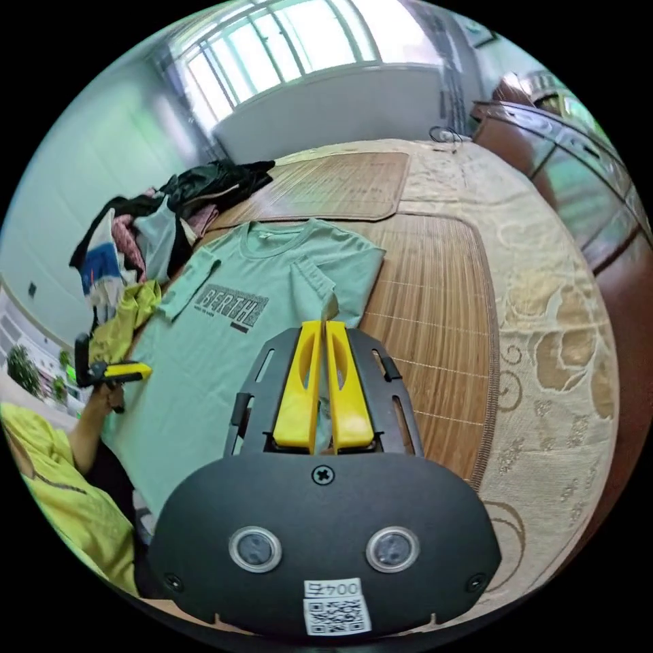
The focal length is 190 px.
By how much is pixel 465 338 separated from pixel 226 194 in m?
0.97

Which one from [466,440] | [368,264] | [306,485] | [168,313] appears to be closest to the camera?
[306,485]

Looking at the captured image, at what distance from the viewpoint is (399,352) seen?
24.0 cm

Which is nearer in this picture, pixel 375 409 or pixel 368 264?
pixel 375 409

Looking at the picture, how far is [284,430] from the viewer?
62 millimetres

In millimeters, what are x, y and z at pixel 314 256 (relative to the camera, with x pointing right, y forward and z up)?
(-22, 363, 151)

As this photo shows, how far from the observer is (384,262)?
12.41 inches

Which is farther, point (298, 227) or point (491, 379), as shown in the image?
point (298, 227)

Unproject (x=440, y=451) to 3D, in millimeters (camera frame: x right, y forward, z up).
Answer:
(132, 170, -137)

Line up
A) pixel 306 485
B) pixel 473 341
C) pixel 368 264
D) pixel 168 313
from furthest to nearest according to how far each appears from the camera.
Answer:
1. pixel 168 313
2. pixel 368 264
3. pixel 473 341
4. pixel 306 485

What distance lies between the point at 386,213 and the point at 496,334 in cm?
34.1

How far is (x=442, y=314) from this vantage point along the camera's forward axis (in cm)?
24.5

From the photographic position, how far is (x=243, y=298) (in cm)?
36.6

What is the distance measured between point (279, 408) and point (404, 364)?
0.20 meters

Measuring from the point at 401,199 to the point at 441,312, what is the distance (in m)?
0.35

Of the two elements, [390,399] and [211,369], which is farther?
[211,369]

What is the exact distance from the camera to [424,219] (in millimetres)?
343

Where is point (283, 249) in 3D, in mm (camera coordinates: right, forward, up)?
(-94, 400, 187)

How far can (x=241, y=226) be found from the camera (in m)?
0.50

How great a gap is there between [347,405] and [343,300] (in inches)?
8.93

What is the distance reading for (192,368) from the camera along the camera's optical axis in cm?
32.0

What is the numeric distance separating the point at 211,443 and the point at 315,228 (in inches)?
18.36

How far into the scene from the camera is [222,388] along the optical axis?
0.28 m
